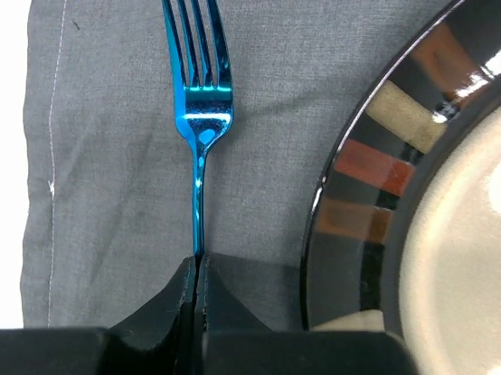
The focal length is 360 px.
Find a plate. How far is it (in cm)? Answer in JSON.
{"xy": [401, 257], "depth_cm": 12.9}
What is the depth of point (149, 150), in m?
0.166
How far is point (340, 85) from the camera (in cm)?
13.6
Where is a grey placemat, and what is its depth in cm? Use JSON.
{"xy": [108, 239], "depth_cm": 17.8}
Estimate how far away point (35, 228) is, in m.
0.193
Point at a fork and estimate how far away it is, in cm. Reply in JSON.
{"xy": [203, 101], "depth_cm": 13.9}
